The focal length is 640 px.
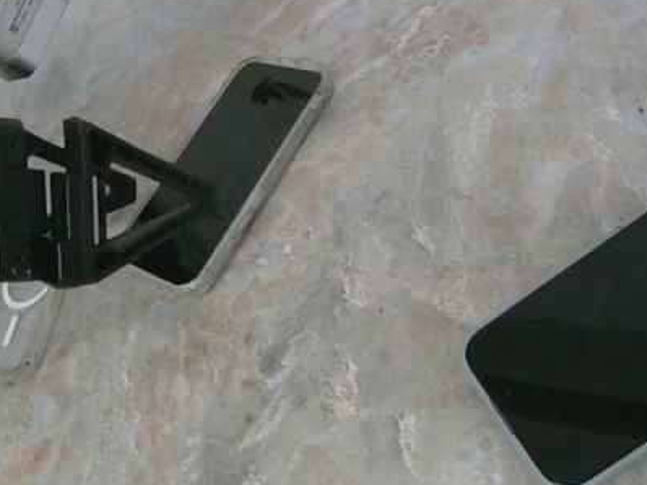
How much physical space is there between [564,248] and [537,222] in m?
0.018

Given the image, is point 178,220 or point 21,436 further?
point 21,436

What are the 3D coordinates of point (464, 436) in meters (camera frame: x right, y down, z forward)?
(0.055, 0.076, 0.240)

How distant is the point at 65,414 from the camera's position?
0.350 meters

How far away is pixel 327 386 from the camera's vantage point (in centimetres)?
28.0

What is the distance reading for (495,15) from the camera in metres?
0.342

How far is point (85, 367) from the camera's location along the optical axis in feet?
1.185

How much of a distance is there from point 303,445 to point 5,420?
20.1 centimetres

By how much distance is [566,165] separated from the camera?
27.7 centimetres

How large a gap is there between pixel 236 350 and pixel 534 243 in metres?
0.151

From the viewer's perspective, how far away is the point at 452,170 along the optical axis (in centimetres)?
30.6

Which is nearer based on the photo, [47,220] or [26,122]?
[47,220]

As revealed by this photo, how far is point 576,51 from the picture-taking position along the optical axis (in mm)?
305

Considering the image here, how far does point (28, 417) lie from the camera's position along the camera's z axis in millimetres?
363

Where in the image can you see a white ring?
[23,305]

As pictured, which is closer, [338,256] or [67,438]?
[338,256]

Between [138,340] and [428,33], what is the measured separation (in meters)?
0.232

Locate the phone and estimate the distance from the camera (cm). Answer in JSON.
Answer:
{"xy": [246, 161], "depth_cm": 36.1}

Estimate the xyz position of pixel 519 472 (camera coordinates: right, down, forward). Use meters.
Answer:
(0.072, 0.084, 0.224)
